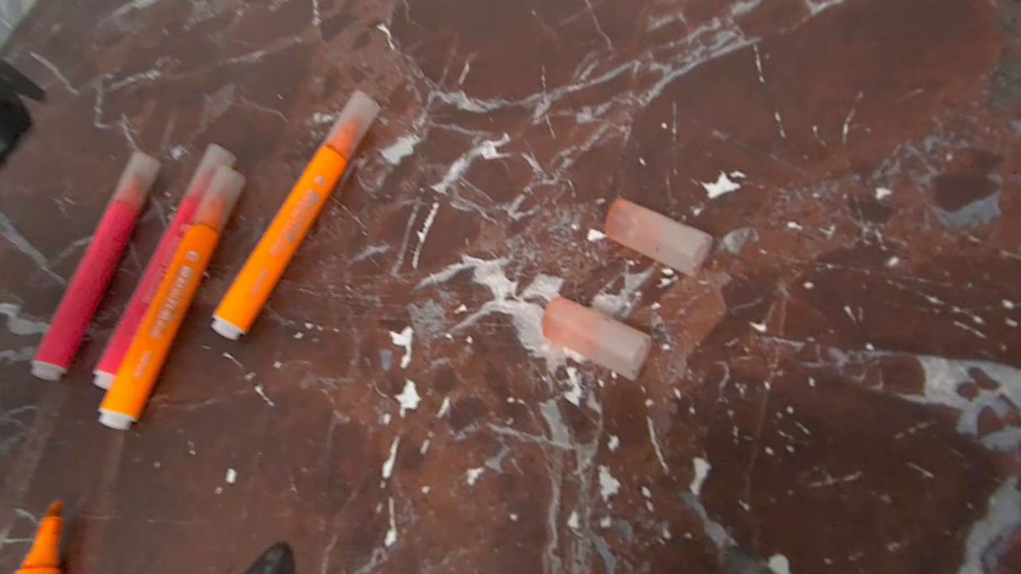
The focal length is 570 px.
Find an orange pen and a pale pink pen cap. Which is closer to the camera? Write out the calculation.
Orange pen: at (241, 306), depth ≈ 26.2 cm
Pale pink pen cap: at (606, 341), depth ≈ 19.3 cm
Comparison: 19.3 < 26.2
Answer: pale pink pen cap
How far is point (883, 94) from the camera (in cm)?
21.2
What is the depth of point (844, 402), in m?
0.170
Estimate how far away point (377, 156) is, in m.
0.297
